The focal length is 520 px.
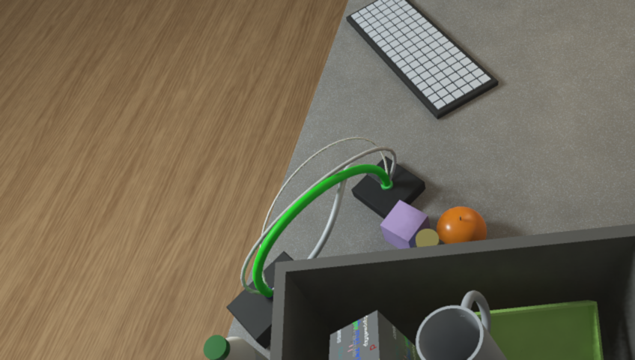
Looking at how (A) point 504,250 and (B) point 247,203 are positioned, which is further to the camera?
(B) point 247,203

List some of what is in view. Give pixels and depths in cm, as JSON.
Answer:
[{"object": "block", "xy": [403, 225], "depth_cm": 79.1}, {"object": "mug", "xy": [458, 333], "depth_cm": 54.6}, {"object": "keyboard", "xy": [421, 55], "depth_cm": 102.3}]

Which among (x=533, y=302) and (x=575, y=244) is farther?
(x=533, y=302)

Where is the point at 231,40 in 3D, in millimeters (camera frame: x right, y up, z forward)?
(-418, 682, 2549)

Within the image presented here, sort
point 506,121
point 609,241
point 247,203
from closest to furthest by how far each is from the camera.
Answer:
point 609,241, point 506,121, point 247,203

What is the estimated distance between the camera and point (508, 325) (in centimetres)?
58.7

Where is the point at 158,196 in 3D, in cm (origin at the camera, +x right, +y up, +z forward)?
(-64.5, -6.8, 211.5)

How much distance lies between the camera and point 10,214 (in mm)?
2281

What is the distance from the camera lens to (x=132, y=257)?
1982mm

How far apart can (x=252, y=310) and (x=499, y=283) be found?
361mm

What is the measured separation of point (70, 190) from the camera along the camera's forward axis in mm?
2268

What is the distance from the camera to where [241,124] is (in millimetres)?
2218

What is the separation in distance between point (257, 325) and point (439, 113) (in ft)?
1.584

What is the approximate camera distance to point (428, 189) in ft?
2.869

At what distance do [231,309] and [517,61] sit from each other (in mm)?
679

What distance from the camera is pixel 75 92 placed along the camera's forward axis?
2.646 meters

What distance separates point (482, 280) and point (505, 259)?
5.7cm

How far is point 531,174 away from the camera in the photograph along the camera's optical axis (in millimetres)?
841
